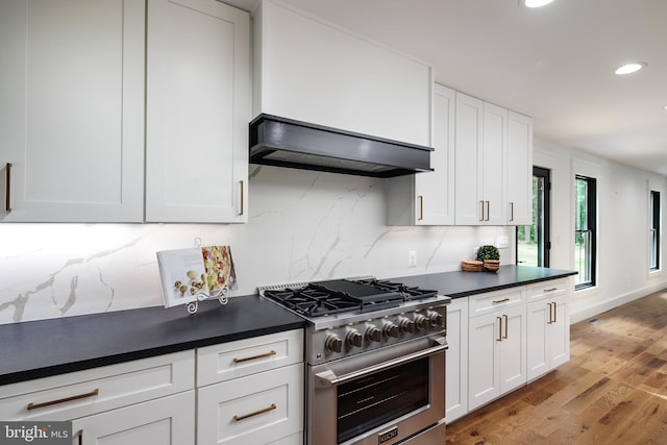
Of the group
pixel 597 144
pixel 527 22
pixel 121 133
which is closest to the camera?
pixel 121 133

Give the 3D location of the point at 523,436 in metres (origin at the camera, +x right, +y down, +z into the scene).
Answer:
(1.22, 1.37, 2.22)

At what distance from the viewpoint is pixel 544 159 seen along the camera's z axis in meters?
4.16

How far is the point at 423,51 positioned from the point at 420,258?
5.13ft

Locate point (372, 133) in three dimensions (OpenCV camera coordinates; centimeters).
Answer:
(23, -53, 206)

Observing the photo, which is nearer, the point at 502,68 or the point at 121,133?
the point at 121,133

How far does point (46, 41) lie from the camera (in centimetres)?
132

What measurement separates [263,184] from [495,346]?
197 cm

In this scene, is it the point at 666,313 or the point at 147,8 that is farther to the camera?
the point at 666,313

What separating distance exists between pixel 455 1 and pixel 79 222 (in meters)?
1.93

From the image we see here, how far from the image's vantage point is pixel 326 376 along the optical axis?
1539 millimetres

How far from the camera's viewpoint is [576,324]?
4.70 meters

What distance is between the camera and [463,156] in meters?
2.75

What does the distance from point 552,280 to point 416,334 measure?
5.75 feet

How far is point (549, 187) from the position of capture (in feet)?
14.1

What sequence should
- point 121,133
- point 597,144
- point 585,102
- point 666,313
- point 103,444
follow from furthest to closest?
1. point 666,313
2. point 597,144
3. point 585,102
4. point 121,133
5. point 103,444

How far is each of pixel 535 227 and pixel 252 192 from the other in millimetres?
3671

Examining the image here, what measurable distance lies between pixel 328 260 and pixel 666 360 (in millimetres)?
3766

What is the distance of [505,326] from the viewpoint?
2.52m

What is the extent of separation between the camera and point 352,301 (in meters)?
1.82

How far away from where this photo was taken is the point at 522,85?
2.61 meters

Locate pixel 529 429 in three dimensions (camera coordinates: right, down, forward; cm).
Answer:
(130, 137, 229)

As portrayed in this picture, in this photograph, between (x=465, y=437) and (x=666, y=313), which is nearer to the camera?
(x=465, y=437)
